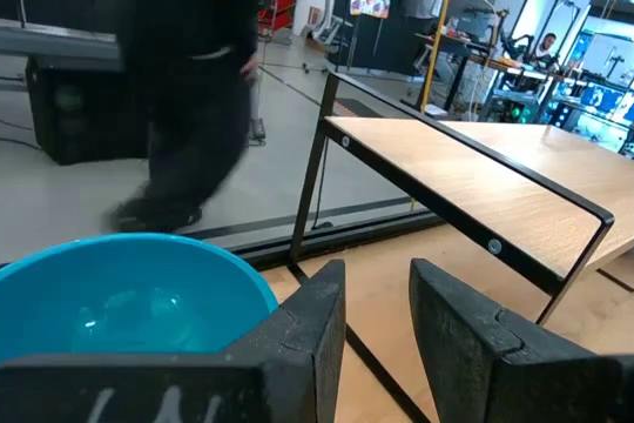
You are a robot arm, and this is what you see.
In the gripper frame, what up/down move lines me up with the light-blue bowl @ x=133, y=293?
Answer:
7.7 cm down
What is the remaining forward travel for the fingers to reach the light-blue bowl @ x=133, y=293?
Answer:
11.9 cm
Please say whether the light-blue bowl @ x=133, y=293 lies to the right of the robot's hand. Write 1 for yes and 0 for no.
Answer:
0
